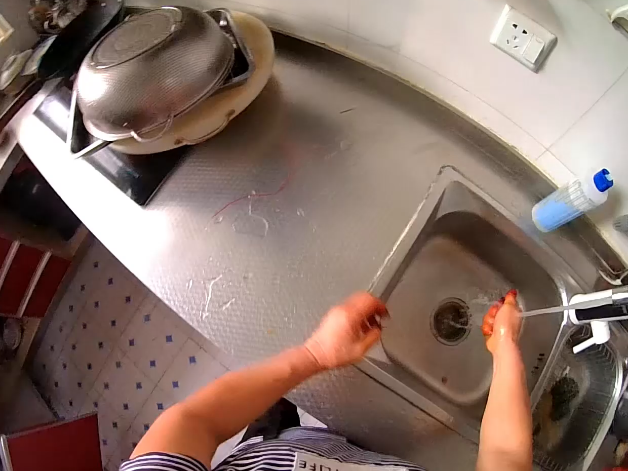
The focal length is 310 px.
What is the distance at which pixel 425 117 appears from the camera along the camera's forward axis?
582 millimetres

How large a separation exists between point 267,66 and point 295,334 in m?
0.492

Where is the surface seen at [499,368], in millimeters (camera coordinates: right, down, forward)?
(304, 204, 402)

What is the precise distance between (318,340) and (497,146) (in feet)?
1.687

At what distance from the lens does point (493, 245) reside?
598 mm

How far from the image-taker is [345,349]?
375mm

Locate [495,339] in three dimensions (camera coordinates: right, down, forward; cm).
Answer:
(31.6, 17.0, 44.8)

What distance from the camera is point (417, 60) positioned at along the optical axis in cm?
51.2

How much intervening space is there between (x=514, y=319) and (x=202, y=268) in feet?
1.790

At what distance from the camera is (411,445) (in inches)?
16.64

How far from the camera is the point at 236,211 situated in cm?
53.6

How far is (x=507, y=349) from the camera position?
1.357 ft

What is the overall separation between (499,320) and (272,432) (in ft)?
1.583

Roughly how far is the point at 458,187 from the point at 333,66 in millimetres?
409

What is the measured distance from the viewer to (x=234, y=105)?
0.508m

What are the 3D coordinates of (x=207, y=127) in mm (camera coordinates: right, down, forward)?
(-181, -191, 494)

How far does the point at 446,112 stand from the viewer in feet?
1.824
